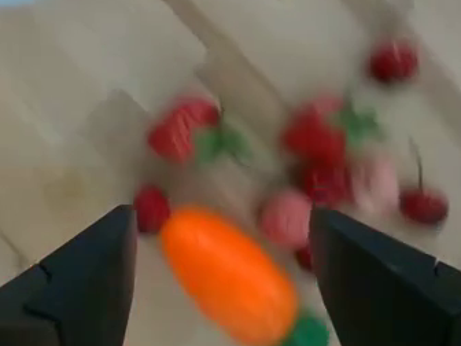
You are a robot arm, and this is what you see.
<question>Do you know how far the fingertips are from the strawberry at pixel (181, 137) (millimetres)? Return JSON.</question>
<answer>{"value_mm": 85}</answer>
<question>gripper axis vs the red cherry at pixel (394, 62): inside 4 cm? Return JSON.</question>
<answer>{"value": false}</answer>
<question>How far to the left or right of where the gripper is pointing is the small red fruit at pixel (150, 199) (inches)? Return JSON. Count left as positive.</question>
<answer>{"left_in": 1.2}</answer>
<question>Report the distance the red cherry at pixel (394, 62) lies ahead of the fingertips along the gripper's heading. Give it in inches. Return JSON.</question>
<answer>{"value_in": 4.6}</answer>
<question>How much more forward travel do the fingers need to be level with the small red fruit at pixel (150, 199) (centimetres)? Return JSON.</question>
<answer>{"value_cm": 8.5}</answer>
